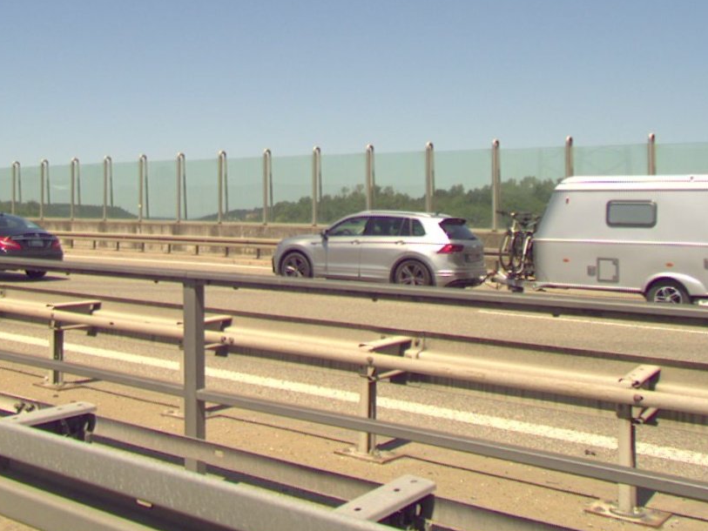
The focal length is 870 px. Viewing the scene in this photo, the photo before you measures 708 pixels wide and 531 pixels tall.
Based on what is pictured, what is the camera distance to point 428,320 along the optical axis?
13.2 metres

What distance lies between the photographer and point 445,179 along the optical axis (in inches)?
1026

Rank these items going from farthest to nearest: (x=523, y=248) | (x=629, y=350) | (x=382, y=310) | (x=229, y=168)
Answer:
(x=229, y=168) > (x=523, y=248) > (x=382, y=310) > (x=629, y=350)

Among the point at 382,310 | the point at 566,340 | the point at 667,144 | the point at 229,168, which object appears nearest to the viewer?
the point at 566,340

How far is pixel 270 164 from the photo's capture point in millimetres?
28988

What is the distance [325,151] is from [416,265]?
11.7 m

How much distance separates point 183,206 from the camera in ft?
102

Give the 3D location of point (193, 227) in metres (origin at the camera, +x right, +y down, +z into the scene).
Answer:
(-5.75, -1.29, 30.76)

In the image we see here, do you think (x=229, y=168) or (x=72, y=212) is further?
(x=72, y=212)

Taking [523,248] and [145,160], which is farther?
[145,160]

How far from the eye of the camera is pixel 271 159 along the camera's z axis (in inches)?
1140

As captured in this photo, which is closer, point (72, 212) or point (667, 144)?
point (667, 144)

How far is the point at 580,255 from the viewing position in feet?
50.5

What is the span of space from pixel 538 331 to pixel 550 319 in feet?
5.95

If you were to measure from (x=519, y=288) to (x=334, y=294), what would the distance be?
11.6 feet

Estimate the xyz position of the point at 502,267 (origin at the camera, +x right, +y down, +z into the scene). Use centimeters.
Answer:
(252, 1, 1598)

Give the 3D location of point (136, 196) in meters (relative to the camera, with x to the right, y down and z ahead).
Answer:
(-8.28, -2.52, 32.25)

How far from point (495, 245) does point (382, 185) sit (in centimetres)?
1138

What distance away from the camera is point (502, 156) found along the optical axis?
24666 mm

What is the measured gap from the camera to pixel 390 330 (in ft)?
39.1

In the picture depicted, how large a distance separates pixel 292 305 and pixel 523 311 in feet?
12.6

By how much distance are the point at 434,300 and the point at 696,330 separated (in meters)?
4.74

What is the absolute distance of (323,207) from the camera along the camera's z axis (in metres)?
27.9
